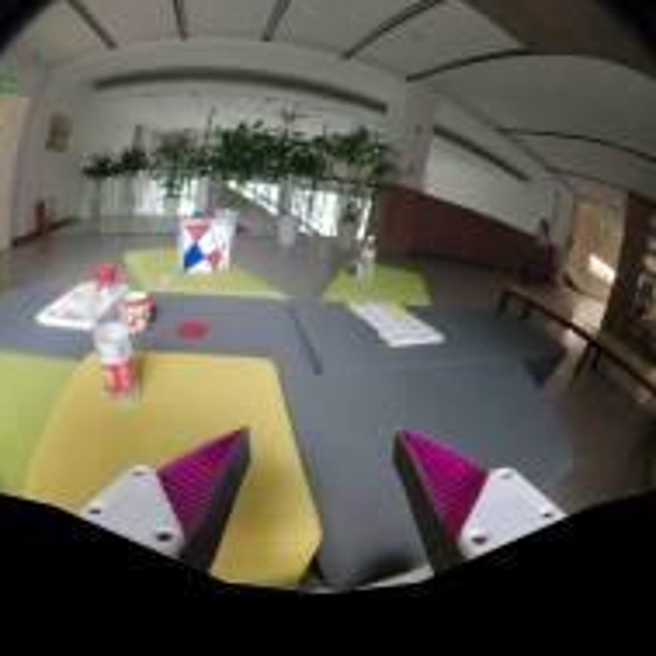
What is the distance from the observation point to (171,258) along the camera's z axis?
1.36m

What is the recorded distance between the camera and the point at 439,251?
5.37 m

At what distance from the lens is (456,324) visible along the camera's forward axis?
118.5 cm

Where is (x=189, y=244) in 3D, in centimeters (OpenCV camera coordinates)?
(-57.7, -34.4, 113.7)

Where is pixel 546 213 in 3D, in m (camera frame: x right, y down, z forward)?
(6.626, -3.377, 6.843)

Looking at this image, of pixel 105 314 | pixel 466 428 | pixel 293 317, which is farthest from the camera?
pixel 293 317

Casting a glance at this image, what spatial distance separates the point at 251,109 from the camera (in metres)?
5.61

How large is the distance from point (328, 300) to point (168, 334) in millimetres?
638

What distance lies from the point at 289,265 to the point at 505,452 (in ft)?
9.59

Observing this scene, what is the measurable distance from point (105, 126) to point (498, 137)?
341.17 inches

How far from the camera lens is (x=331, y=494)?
39.9cm

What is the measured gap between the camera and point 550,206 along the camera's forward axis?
22.056 ft

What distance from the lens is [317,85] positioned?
4323 millimetres

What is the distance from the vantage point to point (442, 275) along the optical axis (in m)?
4.18

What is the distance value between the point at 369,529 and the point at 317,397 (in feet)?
1.03

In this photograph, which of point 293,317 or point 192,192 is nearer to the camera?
point 293,317

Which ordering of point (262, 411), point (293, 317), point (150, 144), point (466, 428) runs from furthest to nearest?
point (150, 144) → point (293, 317) → point (466, 428) → point (262, 411)

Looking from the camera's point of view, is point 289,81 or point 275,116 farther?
point 275,116

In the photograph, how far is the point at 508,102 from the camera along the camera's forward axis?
117.57 inches

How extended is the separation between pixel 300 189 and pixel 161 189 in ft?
9.87

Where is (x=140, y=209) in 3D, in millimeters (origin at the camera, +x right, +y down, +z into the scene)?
(-3987, -2483, 5190)

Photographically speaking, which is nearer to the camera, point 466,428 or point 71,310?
point 466,428

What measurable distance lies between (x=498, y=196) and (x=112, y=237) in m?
9.33
